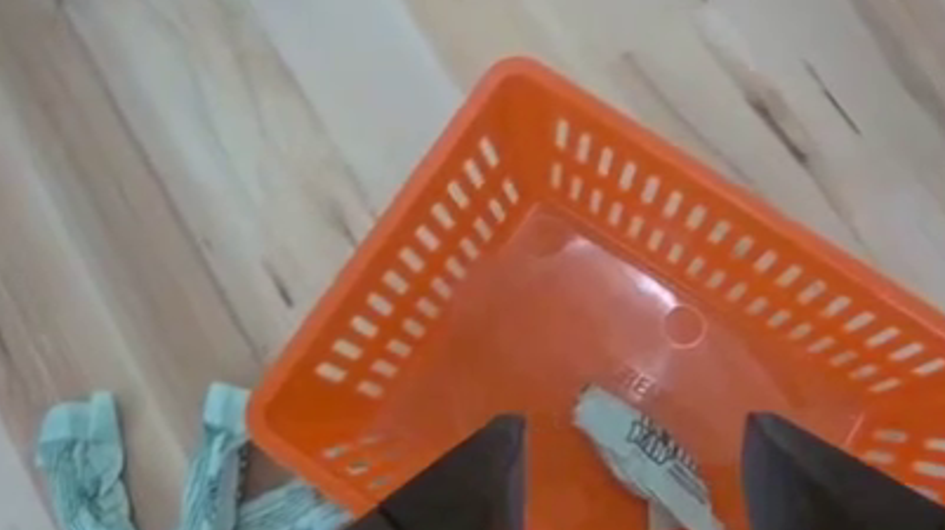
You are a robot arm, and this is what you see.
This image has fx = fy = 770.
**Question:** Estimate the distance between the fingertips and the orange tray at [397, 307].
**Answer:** Approximately 0.110 m.

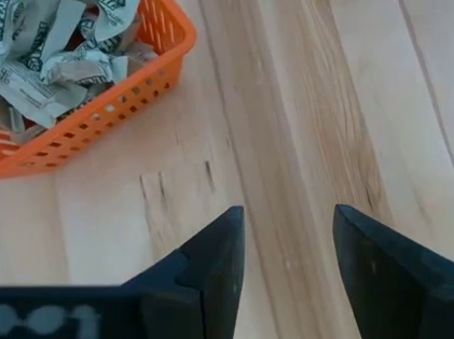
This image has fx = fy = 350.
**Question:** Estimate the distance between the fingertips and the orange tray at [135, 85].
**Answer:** Approximately 0.086 m.

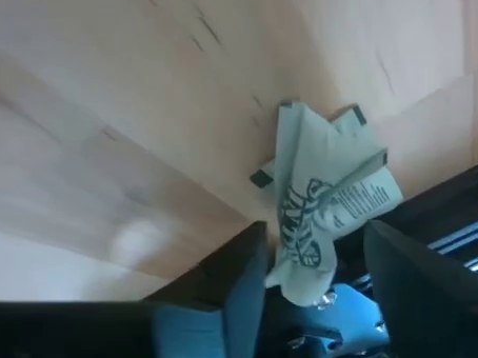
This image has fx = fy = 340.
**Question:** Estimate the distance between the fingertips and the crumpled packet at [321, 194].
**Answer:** Approximately 0.015 m.

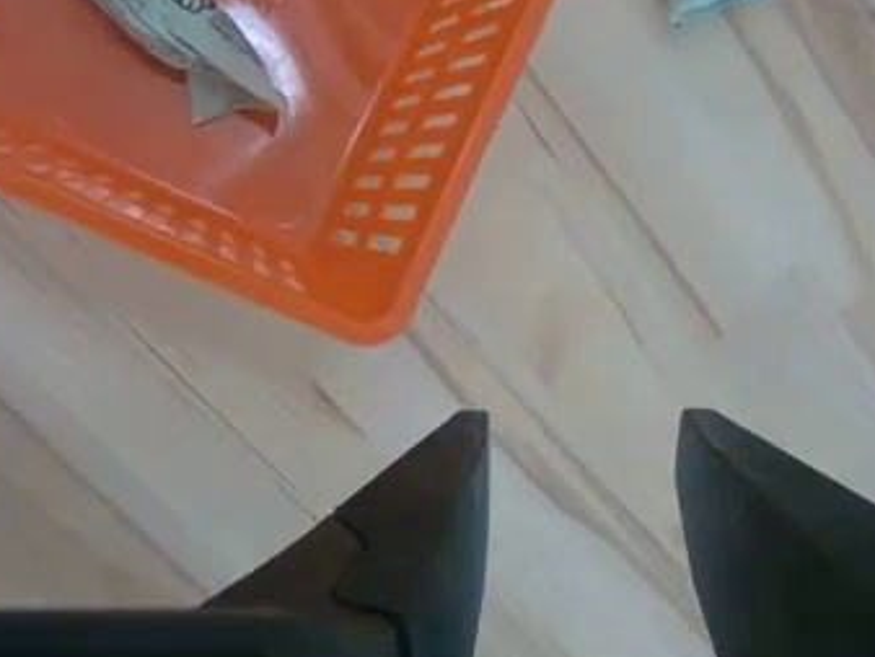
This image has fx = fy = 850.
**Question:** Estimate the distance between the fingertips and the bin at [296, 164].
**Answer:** Approximately 0.122 m.

